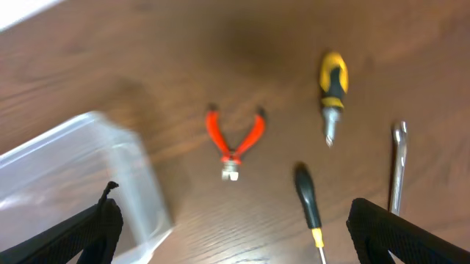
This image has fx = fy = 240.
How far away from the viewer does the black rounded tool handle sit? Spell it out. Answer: three hundred thirteen millimetres
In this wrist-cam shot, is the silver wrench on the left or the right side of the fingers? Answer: right
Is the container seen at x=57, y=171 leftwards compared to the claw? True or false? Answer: true
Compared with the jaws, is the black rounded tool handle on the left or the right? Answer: right
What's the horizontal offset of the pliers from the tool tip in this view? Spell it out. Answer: four millimetres to the left
